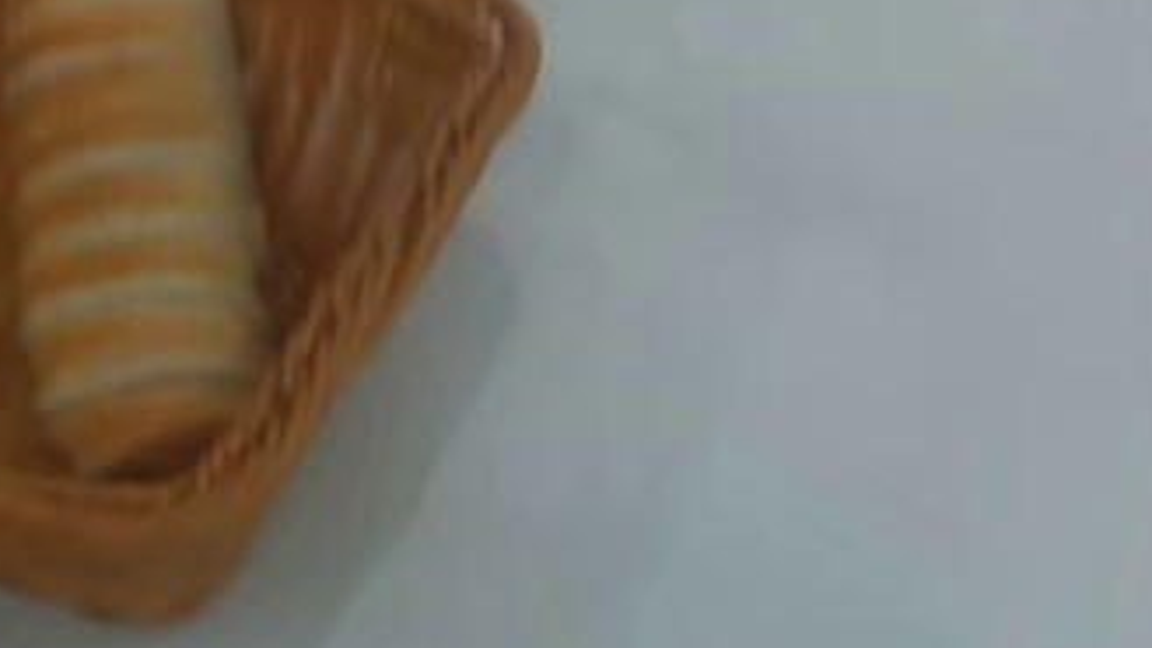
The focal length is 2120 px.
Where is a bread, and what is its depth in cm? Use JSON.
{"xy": [134, 194], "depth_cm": 52.2}
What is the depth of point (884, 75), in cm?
65.0
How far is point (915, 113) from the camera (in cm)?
64.1
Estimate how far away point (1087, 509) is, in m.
0.560
